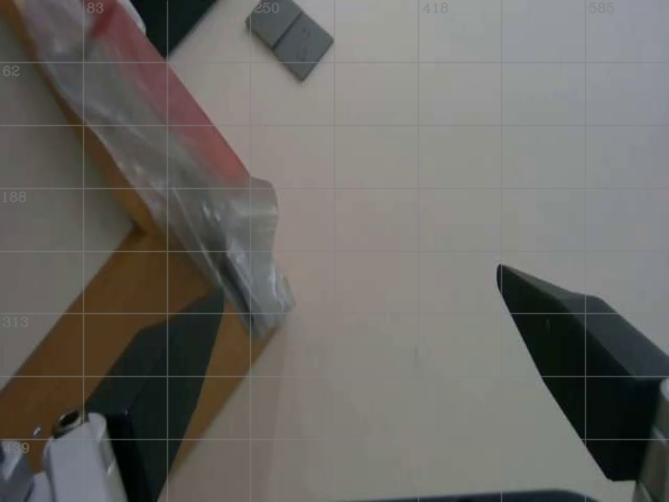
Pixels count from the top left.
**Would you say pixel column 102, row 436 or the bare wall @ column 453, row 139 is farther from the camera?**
bare wall @ column 453, row 139

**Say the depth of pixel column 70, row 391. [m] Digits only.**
0.267

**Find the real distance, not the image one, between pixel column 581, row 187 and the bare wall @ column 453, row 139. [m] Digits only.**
0.197

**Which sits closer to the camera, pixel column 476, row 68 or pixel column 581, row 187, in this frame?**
pixel column 581, row 187

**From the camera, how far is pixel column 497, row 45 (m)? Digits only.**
0.589

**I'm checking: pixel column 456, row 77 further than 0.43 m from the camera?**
yep

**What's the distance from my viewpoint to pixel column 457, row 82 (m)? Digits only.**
0.585

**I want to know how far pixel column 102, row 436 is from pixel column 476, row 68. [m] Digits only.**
0.653

